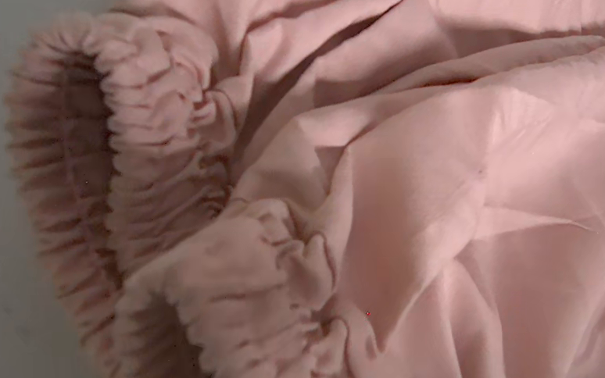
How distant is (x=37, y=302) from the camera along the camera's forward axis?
0.401ft

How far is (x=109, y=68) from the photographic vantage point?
0.107m

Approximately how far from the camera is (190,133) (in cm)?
12.2

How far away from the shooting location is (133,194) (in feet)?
0.372

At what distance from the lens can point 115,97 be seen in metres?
0.109

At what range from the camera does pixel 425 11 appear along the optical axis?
198mm

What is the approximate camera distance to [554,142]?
24.1 cm

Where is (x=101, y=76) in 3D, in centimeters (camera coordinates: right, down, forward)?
(-3.9, -2.1, 11.1)

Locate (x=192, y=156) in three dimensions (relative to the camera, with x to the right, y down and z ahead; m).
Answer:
(-0.023, -0.007, 0.121)

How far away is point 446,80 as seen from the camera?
19.5 centimetres

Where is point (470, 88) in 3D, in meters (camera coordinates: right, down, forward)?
(0.062, -0.034, 0.186)

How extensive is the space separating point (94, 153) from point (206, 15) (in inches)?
1.82

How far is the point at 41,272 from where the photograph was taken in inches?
4.83
